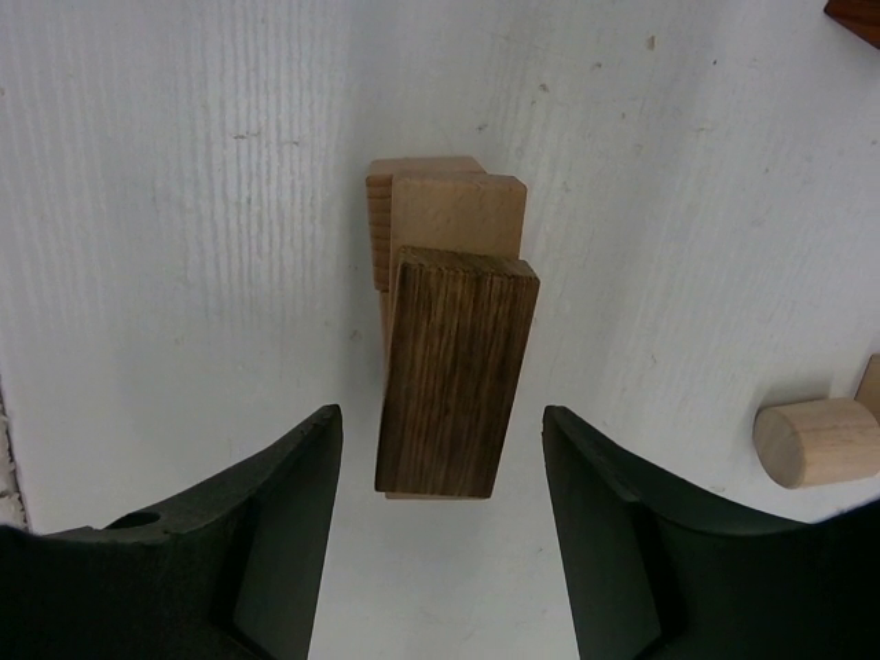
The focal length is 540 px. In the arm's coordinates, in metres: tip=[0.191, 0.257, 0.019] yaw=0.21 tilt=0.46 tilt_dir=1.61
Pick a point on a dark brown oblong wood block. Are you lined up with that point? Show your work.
Dark brown oblong wood block: at (462, 312)
Going straight down, the gripper lands at: (445, 403)
Offset right in the image ≈ 0.002 m
Offset up in the image ≈ 0.035 m
Image right, in the arm's axes = (cos(yaw), sin(yaw)) = (cos(0.21), sin(0.21)) = (0.978, 0.208)
Image up, in the arm's axes = (-sin(yaw), cos(yaw)) = (-0.208, 0.978)
Move = offset right · image right + offset up · image up = 0.002 · (0.978, 0.208) + 0.035 · (-0.208, 0.978) = (-0.005, 0.035) m
Target = tip + move = (0.191, 0.257) + (-0.005, 0.035) = (0.186, 0.292) m
Distance to move = √((-0.005)² + 0.035²) = 0.035 m
Lined up (within 0.02 m)? 0.035 ≥ 0.02, so no
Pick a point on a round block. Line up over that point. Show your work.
Round block: at (814, 443)
Going straight down, the gripper lands at: (445, 403)
Offset right in the image ≈ 0.127 m
Offset up in the image ≈ -0.029 m
Image right, in the arm's axes = (cos(yaw), sin(yaw)) = (cos(0.21), sin(0.21)) = (0.978, 0.208)
Image up, in the arm's axes = (-sin(yaw), cos(yaw)) = (-0.208, 0.978)
Move = offset right · image right + offset up · image up = 0.127 · (0.978, 0.208) + (-0.029) · (-0.208, 0.978) = (0.130, -0.002) m
Target = tip + move = (0.191, 0.257) + (0.130, -0.002) = (0.321, 0.255) m
Distance to move = √(0.130² + (-0.002)²) = 0.130 m
Lined up to begin with (within 0.02 m)? 0.130 ≥ 0.02, so no
